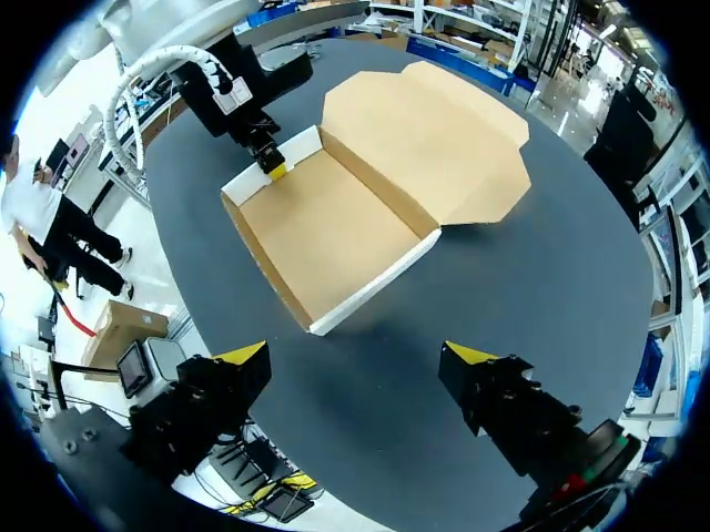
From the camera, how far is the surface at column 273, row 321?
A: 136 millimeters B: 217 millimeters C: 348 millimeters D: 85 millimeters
B
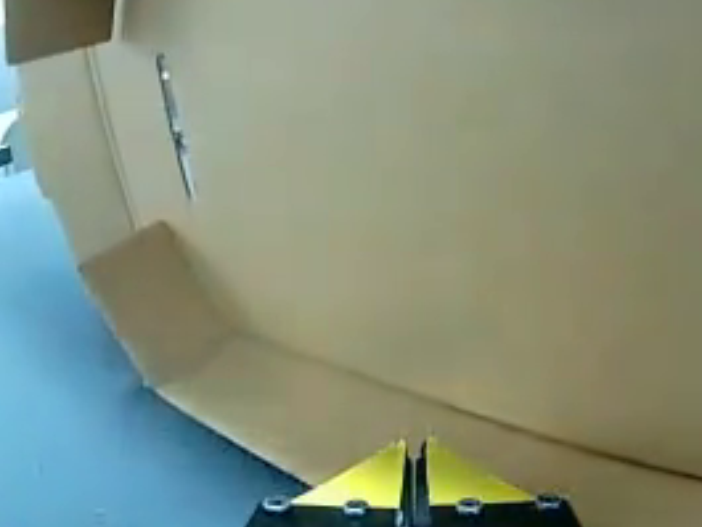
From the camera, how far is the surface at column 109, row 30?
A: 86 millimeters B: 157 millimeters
B
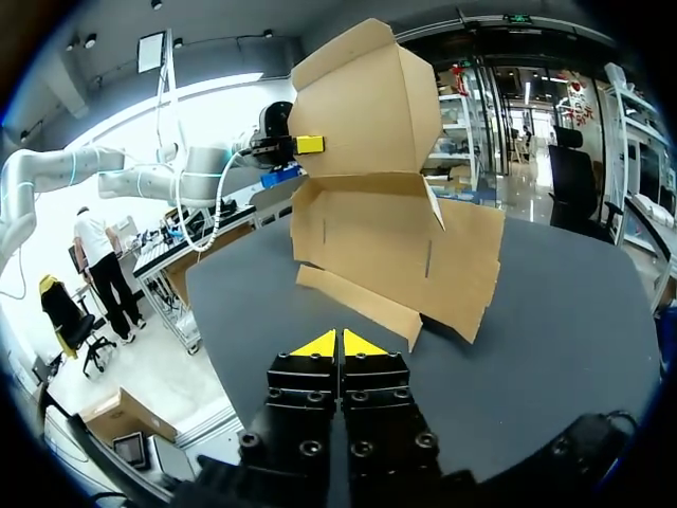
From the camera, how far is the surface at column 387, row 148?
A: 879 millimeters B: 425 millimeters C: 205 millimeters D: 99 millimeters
C
